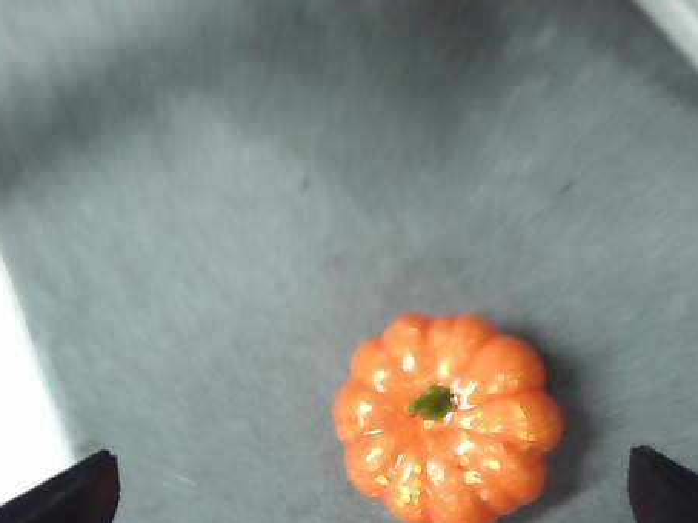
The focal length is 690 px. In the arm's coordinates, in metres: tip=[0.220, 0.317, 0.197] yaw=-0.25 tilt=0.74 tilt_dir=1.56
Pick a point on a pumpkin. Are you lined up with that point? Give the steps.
Pumpkin: pixel (448, 422)
Spot straight below the gripper: (448, 513)
Gap right in the picture ≈ 0.002 m
Gap up in the picture ≈ 0.030 m
Picture right, in the arm's axes = (cos(yaw), sin(yaw)) = (cos(-0.25), sin(-0.25)) = (0.969, -0.247)
Picture up, in the arm's axes = (-sin(yaw), cos(yaw)) = (0.247, 0.969)
Move = gap right · picture right + gap up · picture up = 0.002 · (0.969, -0.247) + 0.030 · (0.247, 0.969) = (0.009, 0.029) m
Goal = tip + move = (0.220, 0.317) + (0.009, 0.029) = (0.229, 0.346) m
Distance to move = √(0.009² + 0.029²) = 0.030 m
Lined up (within 0.02 m)? 0.030 ≥ 0.02, so no
